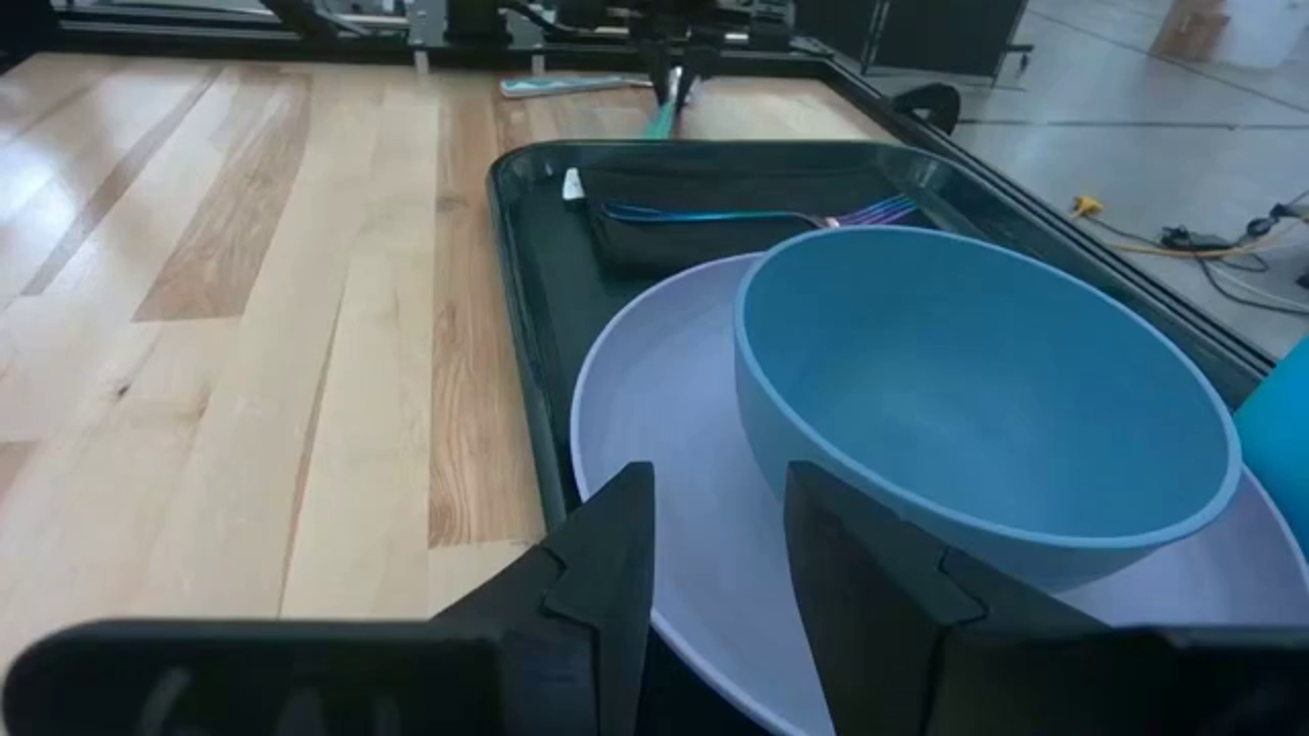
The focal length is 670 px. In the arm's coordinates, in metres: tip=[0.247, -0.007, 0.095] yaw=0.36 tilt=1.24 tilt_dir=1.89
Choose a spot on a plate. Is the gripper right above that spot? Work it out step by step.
Plate: pixel (657, 416)
Going straight down, the gripper lands: below the image
Gap right in the image ≈ 0.002 m
Gap up in the image ≈ 0.131 m
Image right, in the arm's axes = (cos(yaw), sin(yaw)) = (cos(0.36), sin(0.36)) = (0.936, 0.352)
Image up, in the arm's axes = (-sin(yaw), cos(yaw)) = (-0.352, 0.936)
Move = gap right × image right + gap up × image up = 0.002 × (0.936, 0.352) + 0.131 × (-0.352, 0.936) = (-0.044, 0.123) m
Target = tip + move = (0.247, -0.007) + (-0.044, 0.123) = (0.203, 0.116) m
Length of the move = √((-0.044)² + 0.123²) = 0.131 m
Lined up (within 0.02 m)? 0.131 ≥ 0.02, so no
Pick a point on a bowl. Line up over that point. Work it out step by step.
Bowl: pixel (948, 375)
Going straight down, the gripper lands: below the image
Gap right in the image ≈ 0.125 m
Gap up in the image ≈ 0.146 m
Image right, in the arm's axes = (cos(yaw), sin(yaw)) = (cos(0.36), sin(0.36)) = (0.936, 0.352)
Image up, in the arm's axes = (-sin(yaw), cos(yaw)) = (-0.352, 0.936)
Move = gap right × image right + gap up × image up = 0.125 × (0.936, 0.352) + 0.146 × (-0.352, 0.936) = (0.066, 0.181) m
Target = tip + move = (0.247, -0.007) + (0.066, 0.181) = (0.313, 0.174) m
Length of the move = √(0.066² + 0.181²) = 0.193 m
Lined up before the move (within 0.02 m)? 0.193 ≥ 0.02, so no
